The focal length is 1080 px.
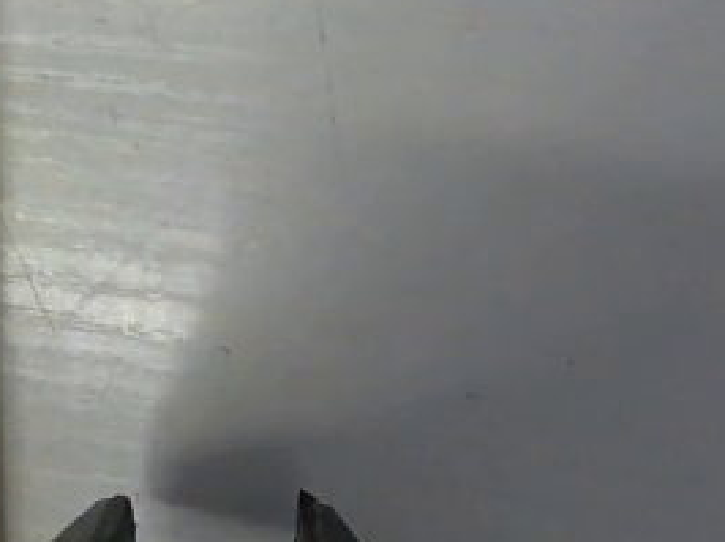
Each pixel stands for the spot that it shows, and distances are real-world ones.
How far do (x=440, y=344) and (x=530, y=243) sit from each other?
1.7cm

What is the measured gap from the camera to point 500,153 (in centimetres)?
13.3

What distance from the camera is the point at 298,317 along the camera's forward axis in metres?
0.14

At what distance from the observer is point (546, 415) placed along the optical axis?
143 millimetres

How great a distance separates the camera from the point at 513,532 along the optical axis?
0.490ft

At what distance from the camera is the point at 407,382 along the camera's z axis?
143 mm

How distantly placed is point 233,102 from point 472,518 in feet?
0.21

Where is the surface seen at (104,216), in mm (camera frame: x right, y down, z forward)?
(-34, -7, 140)

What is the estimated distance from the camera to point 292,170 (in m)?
0.14

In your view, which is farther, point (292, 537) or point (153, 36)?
point (292, 537)

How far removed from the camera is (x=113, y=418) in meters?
0.15

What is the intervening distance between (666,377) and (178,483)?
0.07 meters

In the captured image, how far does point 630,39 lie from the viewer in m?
0.13

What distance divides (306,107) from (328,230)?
1.6 cm

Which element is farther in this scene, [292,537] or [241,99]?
[292,537]

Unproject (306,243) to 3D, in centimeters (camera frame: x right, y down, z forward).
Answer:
(-0.7, -0.3, 13.8)

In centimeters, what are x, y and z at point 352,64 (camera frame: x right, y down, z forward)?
(-0.1, -2.4, 13.1)

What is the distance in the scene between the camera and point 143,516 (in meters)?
0.15

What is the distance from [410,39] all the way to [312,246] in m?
0.03
